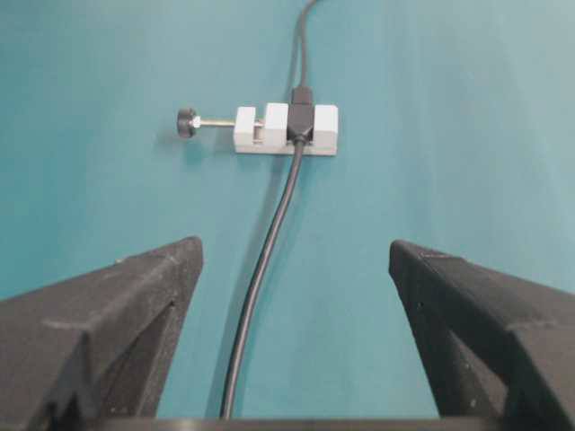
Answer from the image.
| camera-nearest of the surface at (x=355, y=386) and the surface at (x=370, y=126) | The surface at (x=355, y=386) |
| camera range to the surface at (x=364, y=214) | 0.352 m |
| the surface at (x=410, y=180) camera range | 0.369 m |
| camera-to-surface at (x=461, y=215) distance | 0.351 m |
